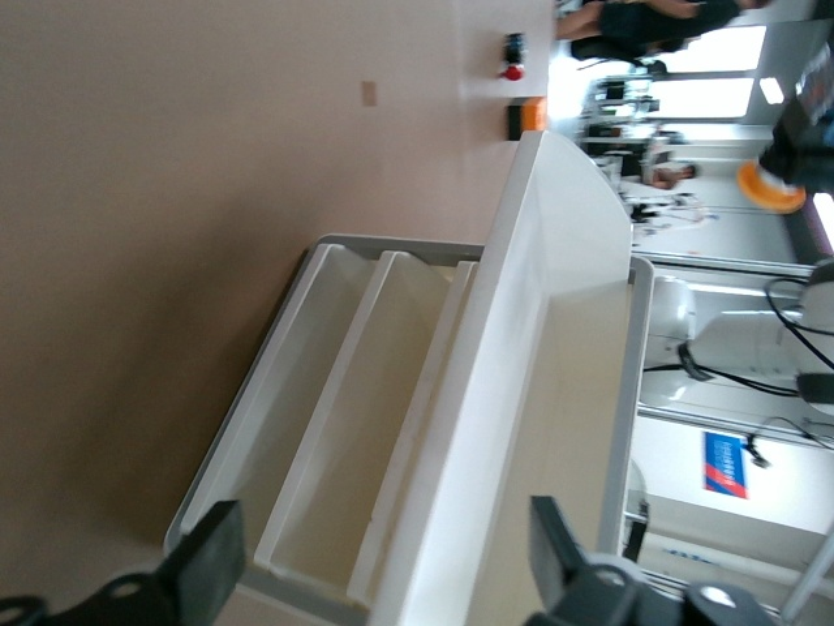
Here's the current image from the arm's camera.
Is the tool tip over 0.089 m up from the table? yes
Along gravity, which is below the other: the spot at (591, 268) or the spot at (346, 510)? the spot at (346, 510)
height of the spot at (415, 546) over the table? 0.215 m
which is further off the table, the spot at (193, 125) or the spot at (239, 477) the spot at (239, 477)
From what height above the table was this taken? 0.272 m
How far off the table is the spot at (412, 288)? 0.094 m
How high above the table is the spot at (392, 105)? 0.000 m
